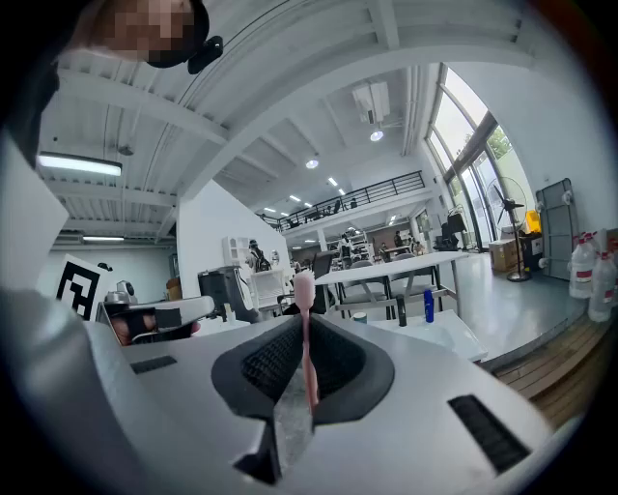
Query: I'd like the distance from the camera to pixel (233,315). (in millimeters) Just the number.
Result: 1136
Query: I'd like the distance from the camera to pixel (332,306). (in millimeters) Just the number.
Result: 1273
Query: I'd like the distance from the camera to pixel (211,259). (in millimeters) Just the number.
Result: 2870
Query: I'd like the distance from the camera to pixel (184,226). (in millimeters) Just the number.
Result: 2058
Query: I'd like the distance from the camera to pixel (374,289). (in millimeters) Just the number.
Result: 1497
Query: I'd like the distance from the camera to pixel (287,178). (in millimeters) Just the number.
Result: 6382
